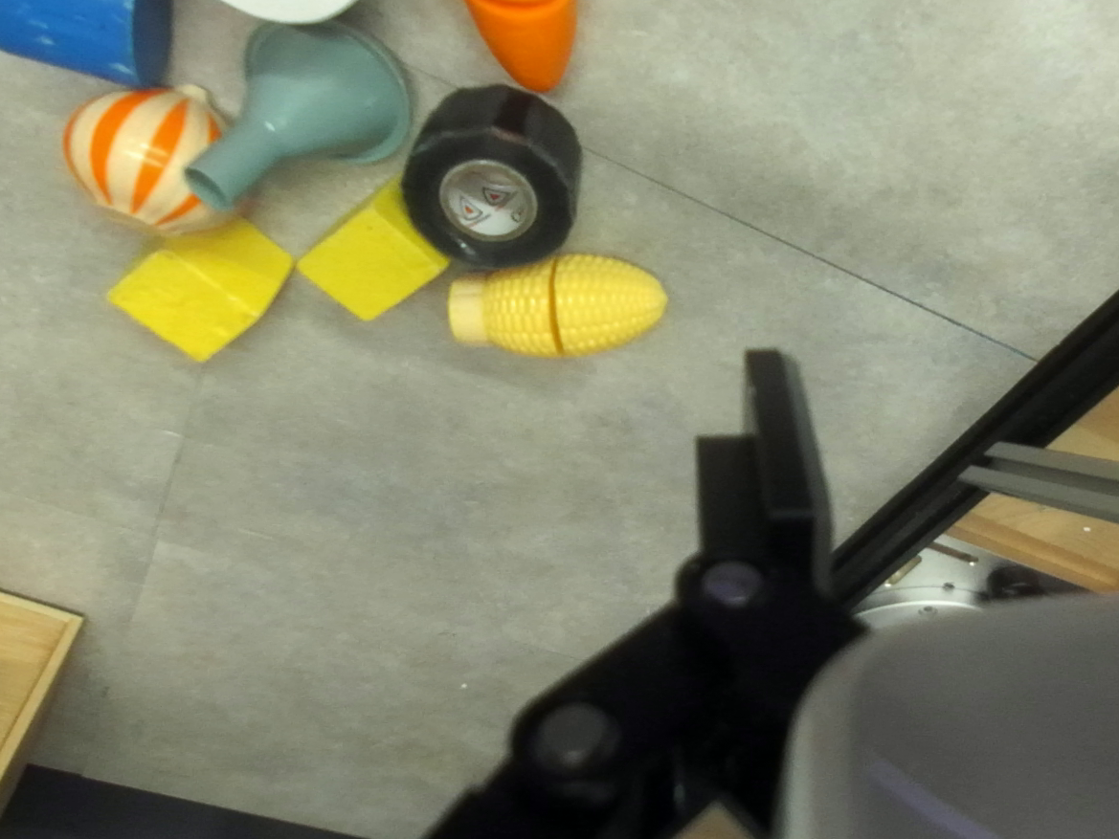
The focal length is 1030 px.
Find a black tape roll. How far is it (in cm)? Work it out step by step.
Location: (496, 154)
Edge pixels: (412, 149), (576, 203)
Apparent size = sqrt((576 - 412)^2 + (203 - 149)^2) = 173 px
True size: about 5.3 cm
Depth = focal length * true size / apparent size = 1030 * 5.3 / 173 = 31.6 cm
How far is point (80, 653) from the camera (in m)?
0.590
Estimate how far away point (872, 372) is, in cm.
42.5
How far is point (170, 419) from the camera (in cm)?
45.4
